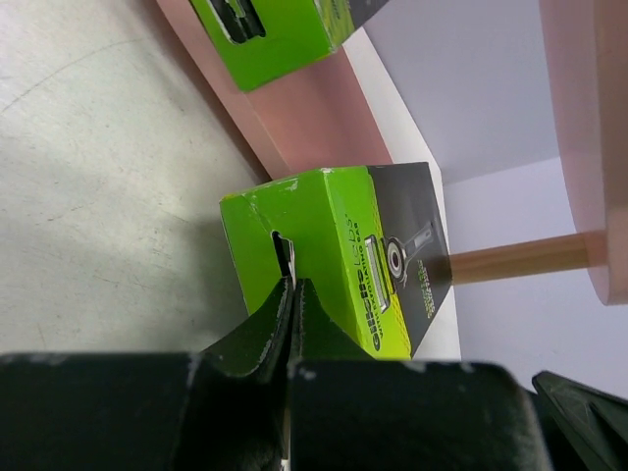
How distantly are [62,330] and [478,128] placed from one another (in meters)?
0.71

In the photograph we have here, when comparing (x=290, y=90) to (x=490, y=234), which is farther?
(x=490, y=234)

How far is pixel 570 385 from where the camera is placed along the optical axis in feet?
0.82

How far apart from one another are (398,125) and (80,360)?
1.942 feet

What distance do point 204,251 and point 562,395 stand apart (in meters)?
0.24

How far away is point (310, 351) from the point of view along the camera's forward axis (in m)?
0.08

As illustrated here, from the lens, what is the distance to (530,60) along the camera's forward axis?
54.7 centimetres

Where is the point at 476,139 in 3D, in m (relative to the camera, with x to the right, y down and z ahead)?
(0.305, -0.186, 0.712)

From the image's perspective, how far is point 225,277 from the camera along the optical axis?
0.673 ft

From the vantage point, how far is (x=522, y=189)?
75.2 centimetres

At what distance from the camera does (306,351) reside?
0.258ft

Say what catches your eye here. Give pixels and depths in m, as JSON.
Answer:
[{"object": "pale wooden post", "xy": [510, 257], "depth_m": 0.337}]

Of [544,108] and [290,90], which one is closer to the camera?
[290,90]

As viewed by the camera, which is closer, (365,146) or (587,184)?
(587,184)

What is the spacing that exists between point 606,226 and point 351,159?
174mm

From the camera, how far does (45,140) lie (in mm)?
138

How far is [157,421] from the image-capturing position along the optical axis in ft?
0.10

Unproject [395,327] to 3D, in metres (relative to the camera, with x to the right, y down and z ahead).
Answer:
(0.038, 0.040, 0.175)
